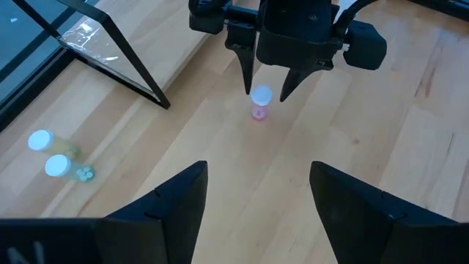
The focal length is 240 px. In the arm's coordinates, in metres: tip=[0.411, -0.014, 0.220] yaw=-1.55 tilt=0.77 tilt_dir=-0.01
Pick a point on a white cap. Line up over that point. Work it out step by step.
White cap: at (260, 103)
Spot straight below the gripper: (241, 217)
Offset right in the picture ≈ 0.024 m
Offset up in the picture ≈ 0.133 m
Picture right, in the arm's axes = (cos(yaw), sin(yaw)) = (cos(-1.55), sin(-1.55)) = (0.021, -1.000)
Picture up, in the arm's axes = (-sin(yaw), cos(yaw)) = (1.000, 0.021)
Move = offset right * picture right + offset up * picture up = 0.024 * (0.021, -1.000) + 0.133 * (1.000, 0.021) = (0.134, -0.021) m
Target = tip + move = (0.411, -0.014) + (0.134, -0.021) = (0.545, -0.035) m
Distance to move = sqrt(0.134^2 + (-0.021)^2) = 0.136 m
Lined up before moving (within 0.02 m)? 0.136 >= 0.02, so no
